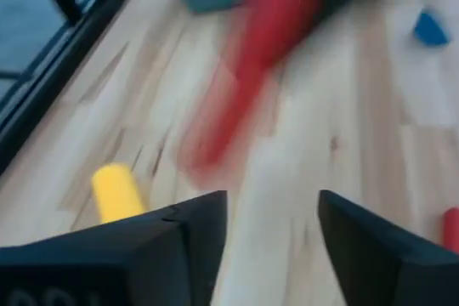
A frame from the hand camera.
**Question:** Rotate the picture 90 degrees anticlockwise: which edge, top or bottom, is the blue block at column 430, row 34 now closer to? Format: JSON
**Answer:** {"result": "top"}

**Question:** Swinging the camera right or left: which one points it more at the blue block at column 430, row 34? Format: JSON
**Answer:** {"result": "right"}

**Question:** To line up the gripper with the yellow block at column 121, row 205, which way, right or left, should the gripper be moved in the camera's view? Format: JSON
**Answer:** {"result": "left"}

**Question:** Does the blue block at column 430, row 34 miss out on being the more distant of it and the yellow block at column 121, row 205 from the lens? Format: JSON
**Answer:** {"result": "no"}

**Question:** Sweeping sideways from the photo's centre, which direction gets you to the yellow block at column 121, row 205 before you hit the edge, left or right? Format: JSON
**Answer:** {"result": "left"}

